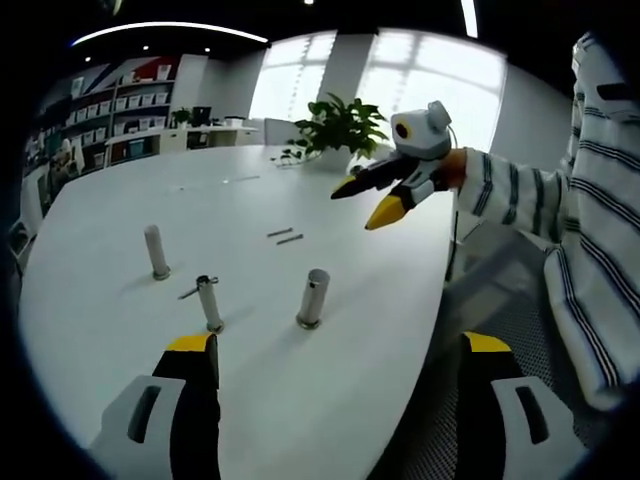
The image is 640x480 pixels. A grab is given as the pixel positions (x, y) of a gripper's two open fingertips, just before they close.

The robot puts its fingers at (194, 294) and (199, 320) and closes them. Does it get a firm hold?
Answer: Yes

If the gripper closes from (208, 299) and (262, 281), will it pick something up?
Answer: No

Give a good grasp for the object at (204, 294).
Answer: [[180, 315], [237, 295]]

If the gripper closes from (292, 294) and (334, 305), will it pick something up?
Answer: Yes

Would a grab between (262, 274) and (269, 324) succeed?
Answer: No

